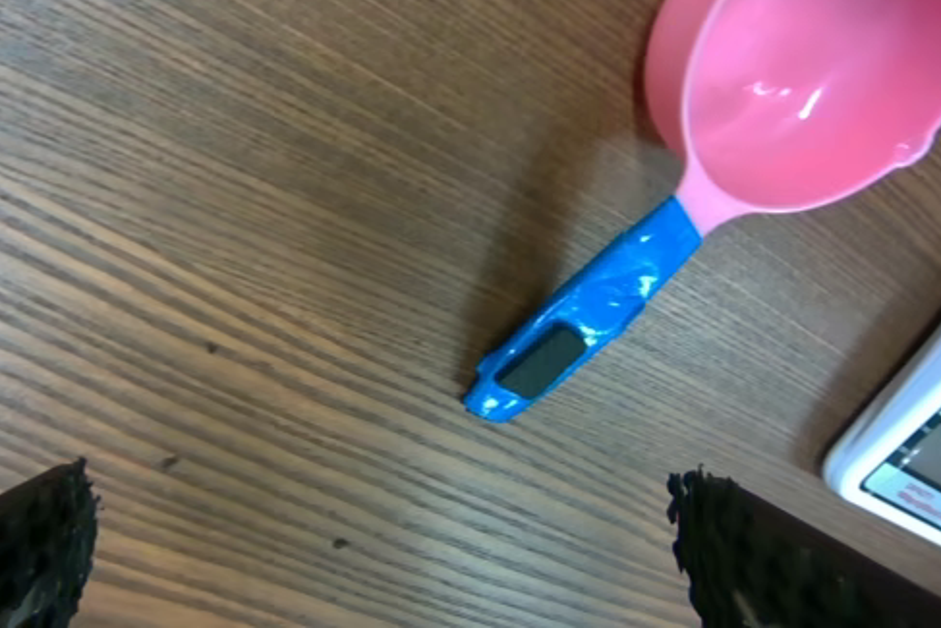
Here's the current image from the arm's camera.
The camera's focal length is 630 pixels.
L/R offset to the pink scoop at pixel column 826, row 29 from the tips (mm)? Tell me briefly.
114 millimeters right, roughly.
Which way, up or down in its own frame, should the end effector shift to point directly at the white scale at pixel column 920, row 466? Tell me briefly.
Go down.
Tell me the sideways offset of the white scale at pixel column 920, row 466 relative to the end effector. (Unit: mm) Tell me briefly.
Should be 197 millimeters right.
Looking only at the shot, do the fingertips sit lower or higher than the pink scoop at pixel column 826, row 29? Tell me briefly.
The fingertips are lower in the shot.
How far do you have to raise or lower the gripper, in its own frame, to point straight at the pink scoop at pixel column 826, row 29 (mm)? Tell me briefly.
Move the gripper 60 millimeters up.
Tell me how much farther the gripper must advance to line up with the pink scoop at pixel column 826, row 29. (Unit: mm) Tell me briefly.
Something like 107 millimeters.
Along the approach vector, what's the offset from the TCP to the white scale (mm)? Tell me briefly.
Looks like 109 millimeters.
